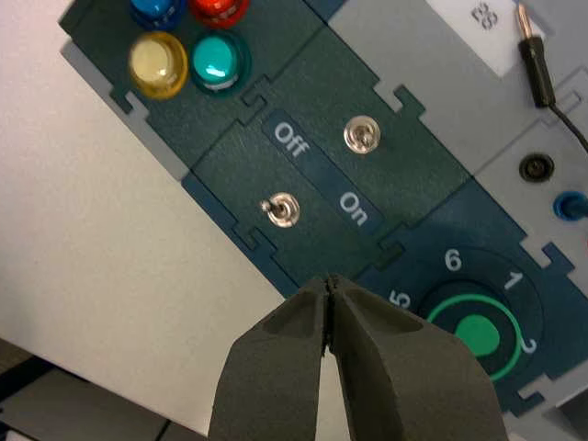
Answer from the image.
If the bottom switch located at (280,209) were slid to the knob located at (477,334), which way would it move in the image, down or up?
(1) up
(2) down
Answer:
2
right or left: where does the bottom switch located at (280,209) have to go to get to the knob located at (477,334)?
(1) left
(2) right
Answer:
2
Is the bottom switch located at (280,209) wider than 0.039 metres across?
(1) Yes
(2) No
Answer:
2
